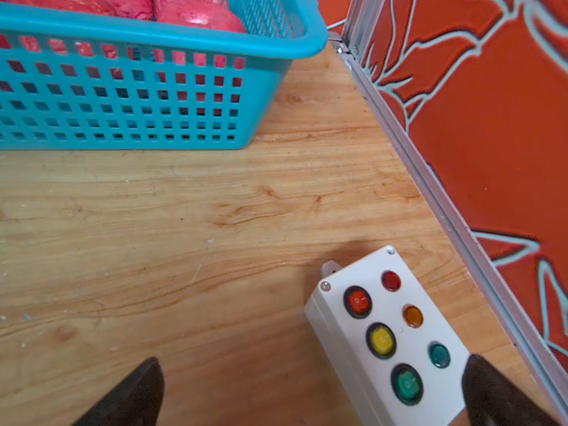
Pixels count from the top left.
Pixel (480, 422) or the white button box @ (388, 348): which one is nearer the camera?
pixel (480, 422)
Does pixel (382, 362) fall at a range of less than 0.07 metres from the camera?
no
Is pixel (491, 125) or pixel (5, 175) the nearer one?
pixel (5, 175)
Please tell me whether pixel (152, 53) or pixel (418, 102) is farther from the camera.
pixel (418, 102)
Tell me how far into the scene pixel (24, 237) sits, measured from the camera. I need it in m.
0.194 metres
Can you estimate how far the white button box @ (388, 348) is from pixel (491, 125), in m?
0.237 metres
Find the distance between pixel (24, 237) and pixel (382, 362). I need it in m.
0.210 metres
